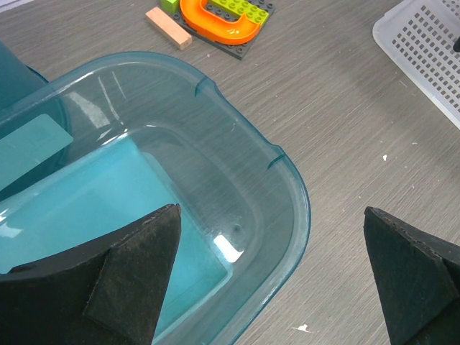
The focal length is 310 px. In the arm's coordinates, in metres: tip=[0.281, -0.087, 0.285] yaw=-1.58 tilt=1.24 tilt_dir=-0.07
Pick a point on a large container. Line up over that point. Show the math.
Large container: at (165, 147)
Spot straight below the gripper: (237, 260)
Offset right in the picture ≈ -0.096 m
Offset up in the picture ≈ 0.129 m
Picture right, in the arm's axes = (cos(yaw), sin(yaw)) = (cos(-1.58), sin(-1.58)) = (-0.009, -1.000)
Picture up, in the arm's axes = (-sin(yaw), cos(yaw)) = (1.000, -0.009)
Move = offset right × picture right + offset up × picture up = -0.096 × (-0.009, -1.000) + 0.129 × (1.000, -0.009) = (0.130, 0.095) m
Goal = tip + move = (0.281, -0.087) + (0.130, 0.095) = (0.411, 0.008) m
Length of the move = √(0.130² + 0.095²) = 0.161 m
Already lined up (within 0.02 m)? 0.161 ≥ 0.02, so no
